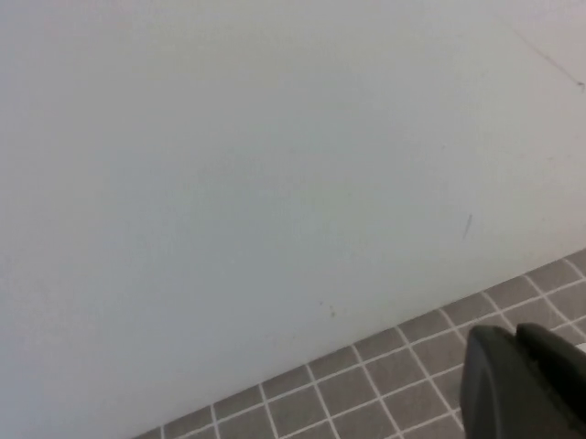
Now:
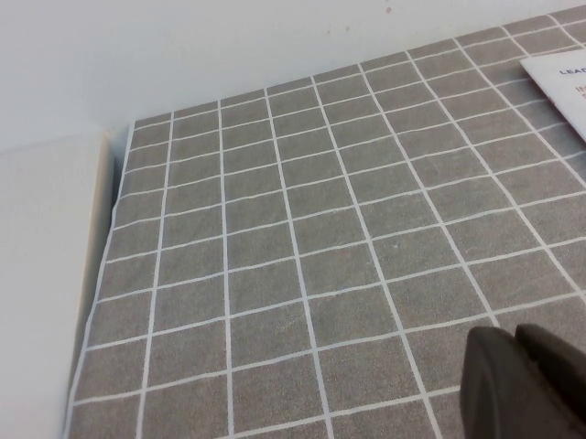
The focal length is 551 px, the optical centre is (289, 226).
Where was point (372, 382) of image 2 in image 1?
out of view
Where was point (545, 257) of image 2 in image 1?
out of view
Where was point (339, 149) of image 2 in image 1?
out of view
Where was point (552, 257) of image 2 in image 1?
out of view
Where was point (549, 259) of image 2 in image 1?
out of view
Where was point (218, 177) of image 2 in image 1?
out of view
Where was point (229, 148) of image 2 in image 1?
out of view
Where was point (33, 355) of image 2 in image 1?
out of view
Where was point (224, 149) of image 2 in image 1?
out of view
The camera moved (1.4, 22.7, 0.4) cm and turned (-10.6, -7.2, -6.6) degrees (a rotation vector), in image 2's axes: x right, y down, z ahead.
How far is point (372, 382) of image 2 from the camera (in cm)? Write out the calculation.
Same point in image 1: out of view, so can't triangulate
Depth by eye ≈ 29.2 cm
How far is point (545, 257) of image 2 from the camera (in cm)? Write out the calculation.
Same point in image 1: out of view, so can't triangulate
Depth by eye ≈ 33.4 cm
